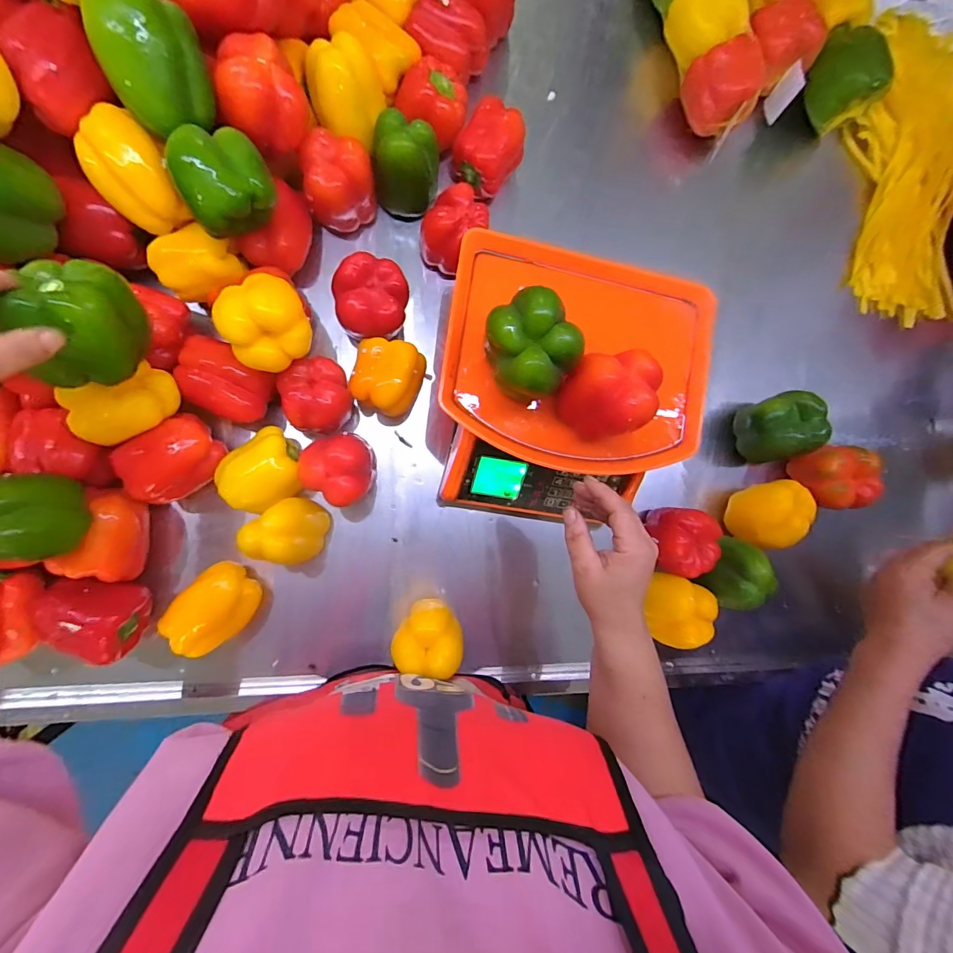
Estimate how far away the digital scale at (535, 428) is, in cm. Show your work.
Edges: (553, 246), (553, 520)
Physical size ~ 30.5 cm
Size in pixels = 520 - 246 = 274 px
Focal length ~ 430 px
Depth = focal length * physical size / size in pixels = 430 * 30.5 / 274 = 47.9 cm
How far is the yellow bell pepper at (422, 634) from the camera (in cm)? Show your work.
Edges: (426, 598), (426, 678)
Physical size ~ 8.7 cm
Size in pixels = 678 - 598 = 80 px
Depth = focal length * physical size / size in pixels = 430 * 8.7 / 80 = 46.8 cm
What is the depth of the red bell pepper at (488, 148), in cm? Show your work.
Edges: (515, 108), (468, 184)
Physical size ~ 11.0 cm
Size in pixels = sqrt((515 - 468)**2 + (184 - 108)**2) = 89 px
Depth = focal length * physical size / size in pixels = 430 * 11.0 / 89 = 53.1 cm
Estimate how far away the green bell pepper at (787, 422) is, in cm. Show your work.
Edges: (733, 443), (828, 410)
Physical size ~ 13.6 cm
Size in pixels = sqrt((828 - 733)**2 + (443 - 410)**2) = 101 px
Depth = focal length * physical size / size in pixels = 430 * 13.6 / 101 = 57.9 cm
